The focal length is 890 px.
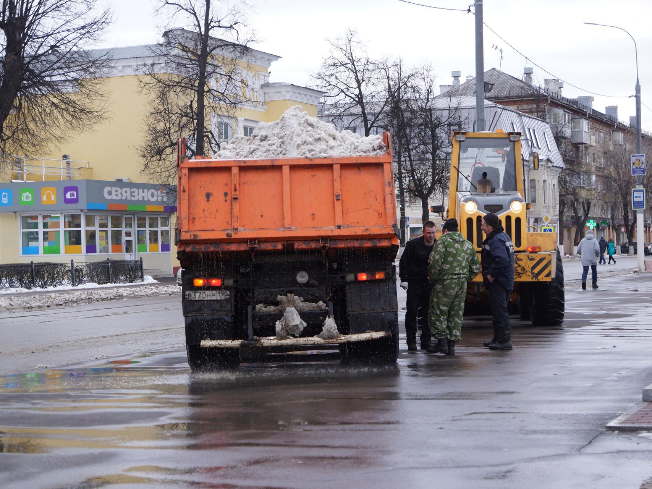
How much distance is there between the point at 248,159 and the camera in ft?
32.5

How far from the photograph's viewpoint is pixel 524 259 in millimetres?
14421

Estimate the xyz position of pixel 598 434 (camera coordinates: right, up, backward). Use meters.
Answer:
(1.95, -1.35, -6.32)

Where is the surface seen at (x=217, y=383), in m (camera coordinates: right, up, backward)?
(-1.15, -1.47, -9.40)

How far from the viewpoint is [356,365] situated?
1050 cm

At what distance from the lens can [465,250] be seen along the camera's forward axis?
11498mm

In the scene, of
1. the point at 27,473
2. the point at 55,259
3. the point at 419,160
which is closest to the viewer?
the point at 27,473

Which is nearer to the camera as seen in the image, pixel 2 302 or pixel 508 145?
pixel 508 145

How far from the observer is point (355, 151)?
1042cm

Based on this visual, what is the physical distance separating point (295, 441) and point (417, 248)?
19.1 feet

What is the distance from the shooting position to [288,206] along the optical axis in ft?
32.1

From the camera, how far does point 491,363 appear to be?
34.3 ft

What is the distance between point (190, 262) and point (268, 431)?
3.51 metres

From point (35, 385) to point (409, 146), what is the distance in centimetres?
3746

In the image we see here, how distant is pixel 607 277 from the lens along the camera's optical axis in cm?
3561

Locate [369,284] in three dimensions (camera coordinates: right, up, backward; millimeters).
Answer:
(487, -438, -9855)

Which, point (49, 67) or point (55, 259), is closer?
point (49, 67)

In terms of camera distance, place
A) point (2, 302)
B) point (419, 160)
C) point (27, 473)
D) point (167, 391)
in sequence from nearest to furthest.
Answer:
point (27, 473) → point (167, 391) → point (2, 302) → point (419, 160)

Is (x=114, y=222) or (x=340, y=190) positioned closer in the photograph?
(x=340, y=190)

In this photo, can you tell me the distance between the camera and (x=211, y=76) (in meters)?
35.8

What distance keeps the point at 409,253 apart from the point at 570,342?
8.81 ft

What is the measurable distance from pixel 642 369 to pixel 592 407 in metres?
2.44

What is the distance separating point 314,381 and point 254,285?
49.6 inches
